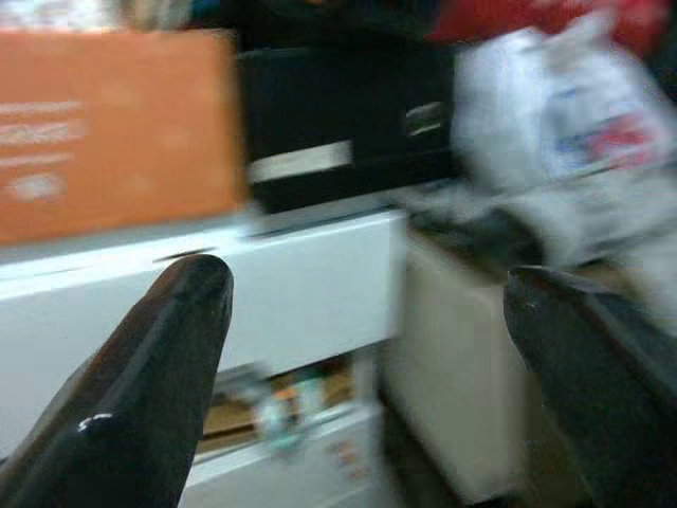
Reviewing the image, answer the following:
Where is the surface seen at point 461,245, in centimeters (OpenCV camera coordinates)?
(10.8, -1.0, 39.1)

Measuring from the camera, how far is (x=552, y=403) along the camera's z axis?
82mm

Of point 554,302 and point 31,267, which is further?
point 31,267

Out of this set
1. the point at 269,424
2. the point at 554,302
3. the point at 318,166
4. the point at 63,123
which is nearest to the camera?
the point at 554,302

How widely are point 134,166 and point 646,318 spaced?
0.321 m

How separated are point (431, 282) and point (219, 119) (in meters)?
0.230

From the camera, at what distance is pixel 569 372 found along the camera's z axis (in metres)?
0.076

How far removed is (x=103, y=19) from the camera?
300mm

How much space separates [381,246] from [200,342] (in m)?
0.342

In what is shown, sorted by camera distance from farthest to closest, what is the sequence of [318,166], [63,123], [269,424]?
[269,424] → [318,166] → [63,123]

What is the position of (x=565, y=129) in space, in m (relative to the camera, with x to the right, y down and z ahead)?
(0.228, -0.128, 0.438)

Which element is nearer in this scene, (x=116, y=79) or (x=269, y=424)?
(x=116, y=79)

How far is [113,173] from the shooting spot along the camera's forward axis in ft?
1.011

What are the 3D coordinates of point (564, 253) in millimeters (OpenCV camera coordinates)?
(162, -2, 313)

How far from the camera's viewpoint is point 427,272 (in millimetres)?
405

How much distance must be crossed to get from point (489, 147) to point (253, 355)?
0.291 meters

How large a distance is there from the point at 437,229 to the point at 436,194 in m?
0.035

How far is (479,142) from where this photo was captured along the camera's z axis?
0.447 meters

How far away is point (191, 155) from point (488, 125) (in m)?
0.296

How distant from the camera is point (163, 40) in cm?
28.4

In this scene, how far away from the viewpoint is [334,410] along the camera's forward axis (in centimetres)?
52.7

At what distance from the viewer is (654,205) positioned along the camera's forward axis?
35.1cm
